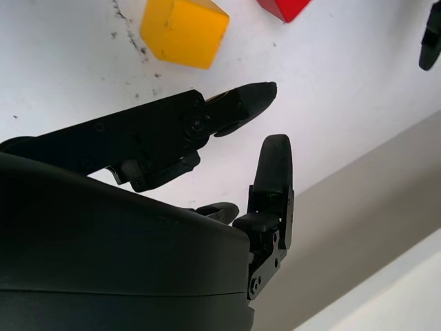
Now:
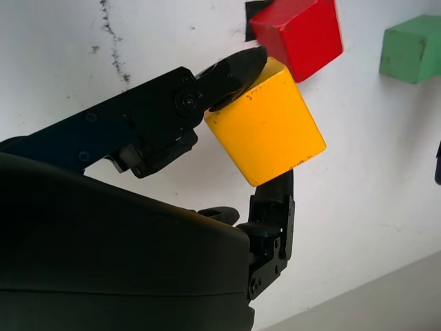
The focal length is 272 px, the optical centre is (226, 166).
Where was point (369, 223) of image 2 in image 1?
[365, 109]
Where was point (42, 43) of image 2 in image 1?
[74, 44]
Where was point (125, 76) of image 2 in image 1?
[141, 49]
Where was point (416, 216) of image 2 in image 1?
[410, 92]
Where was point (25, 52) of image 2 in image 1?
[64, 55]
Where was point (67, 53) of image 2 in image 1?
[93, 45]
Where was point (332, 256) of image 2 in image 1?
[334, 142]
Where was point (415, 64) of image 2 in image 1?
out of view
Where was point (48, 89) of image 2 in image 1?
[87, 77]
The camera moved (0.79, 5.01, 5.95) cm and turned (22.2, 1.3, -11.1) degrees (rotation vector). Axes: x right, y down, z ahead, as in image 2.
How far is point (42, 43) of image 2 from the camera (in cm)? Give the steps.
Match in image 1: (74, 44)
Lens distortion: small
With the camera's turn undone = (74, 44) rotated by (-22.2, -1.3, 11.1) degrees = (97, 131)
Shift in y = 131 − 43 = 88 px
Pixels from centre = 131 − 166 = -35 px
Depth = (focal length × move down − pixels from centre × move ahead) / shift = (272 × 5.01 − (-35) × 5.95) / 88 = (1362.72 − (-208.25)) / 88 = 1570.97 / 88 = 17.9 cm
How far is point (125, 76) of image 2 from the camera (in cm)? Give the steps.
Match in image 1: (141, 49)
Lens distortion: small
With the camera's turn undone = (141, 49) rotated by (-22.2, -1.3, 11.1) degrees = (155, 147)
Shift in y = 147 − 76 = 71 px
Pixels from centre = 147 − 166 = -19 px
Depth = (focal length × move down − pixels from centre × move ahead) / shift = (272 × 5.01 − (-19) × 5.95) / 71 = (1362.72 − (-113.05)) / 71 = 1475.77 / 71 = 20.8 cm
